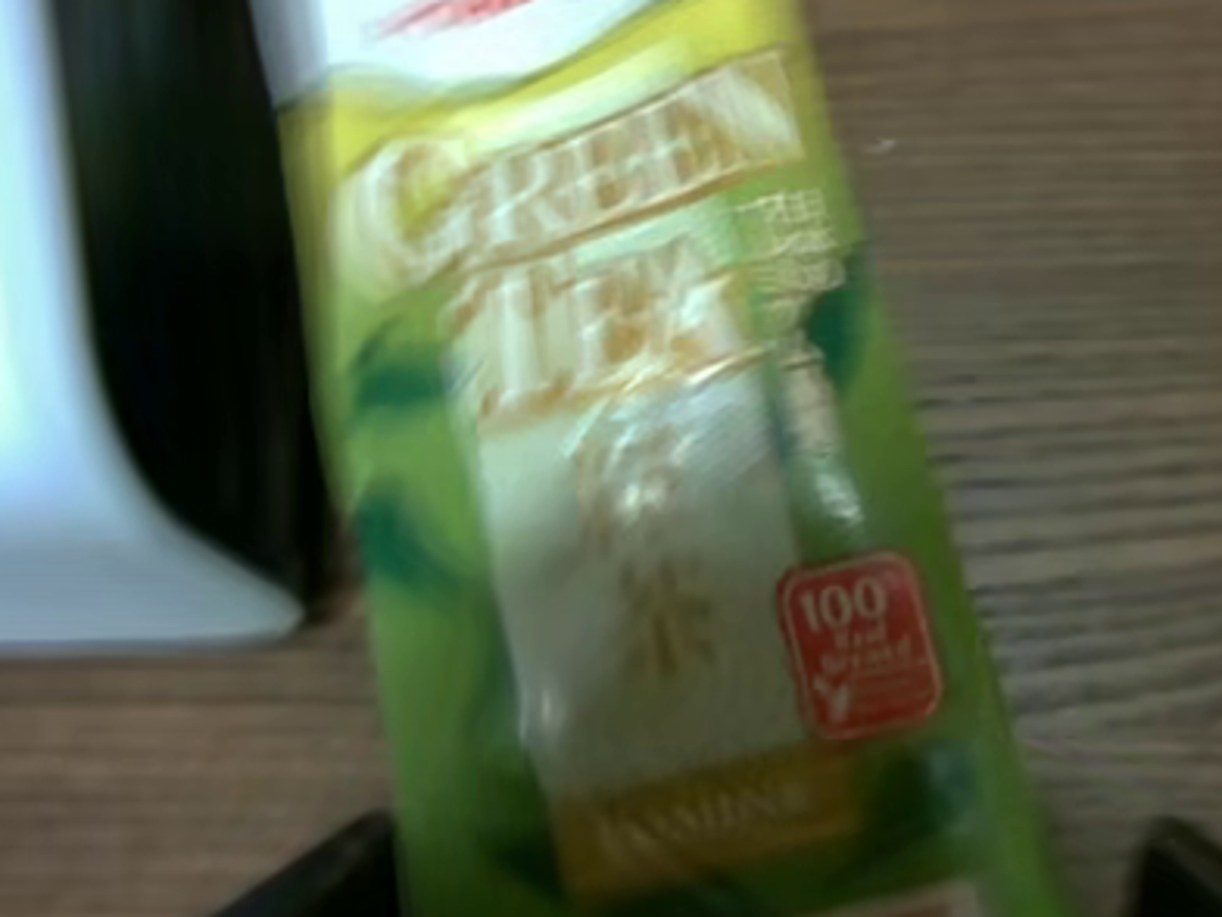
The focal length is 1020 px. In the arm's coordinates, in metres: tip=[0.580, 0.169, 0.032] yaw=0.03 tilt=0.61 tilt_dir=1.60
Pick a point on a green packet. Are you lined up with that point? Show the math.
Green packet: pixel (724, 859)
Spot straight below the gripper: (764, 868)
Error right in the image ~ -0.003 m
Error up in the image ~ 0.002 m
Image right, in the arm's axes = (cos(yaw), sin(yaw)) = (cos(0.03), sin(0.03)) = (1.000, 0.030)
Image up, in the arm's axes = (-sin(yaw), cos(yaw)) = (-0.030, 1.000)
Move = error right * image right + error up * image up = -0.003 * (1.000, 0.030) + 0.002 * (-0.030, 1.000) = (-0.003, 0.002) m
New position = tip + move = (0.580, 0.169) + (-0.003, 0.002) = (0.577, 0.171) m
Length of the move = sqrt((-0.003)**2 + 0.002**2) = 0.004 m
Lined up (within 0.02 m)? 0.004 < 0.02, so yes
